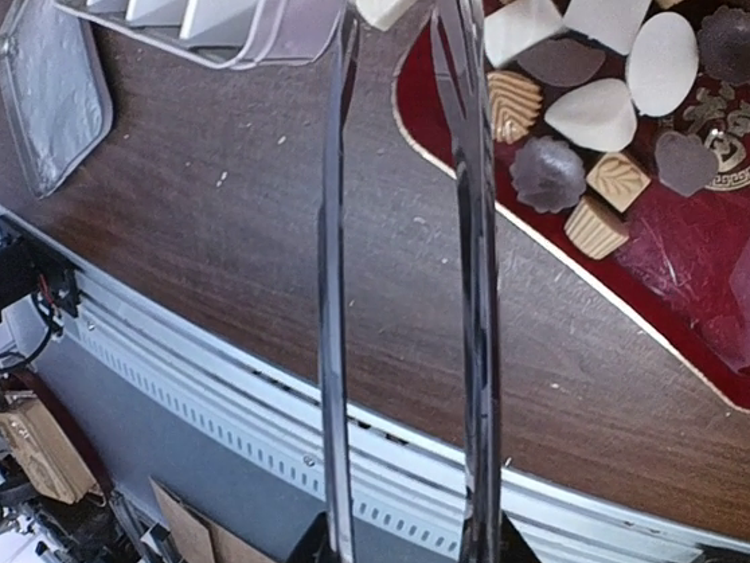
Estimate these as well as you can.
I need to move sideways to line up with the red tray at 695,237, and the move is 12.3 centimeters right.
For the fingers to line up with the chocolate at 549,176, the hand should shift 5.4 centimeters right.
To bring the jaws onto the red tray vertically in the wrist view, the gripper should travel 3.9 centimeters up.
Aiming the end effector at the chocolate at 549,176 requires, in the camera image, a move up.
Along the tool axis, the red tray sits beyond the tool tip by 10.1 centimeters.
